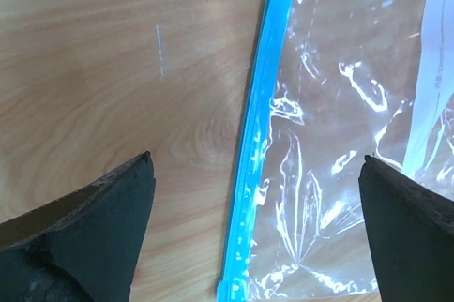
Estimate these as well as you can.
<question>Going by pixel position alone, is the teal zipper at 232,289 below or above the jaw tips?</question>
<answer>below</answer>
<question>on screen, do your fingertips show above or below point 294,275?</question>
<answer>above</answer>
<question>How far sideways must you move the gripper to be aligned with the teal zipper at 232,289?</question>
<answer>1.4 cm to the left</answer>
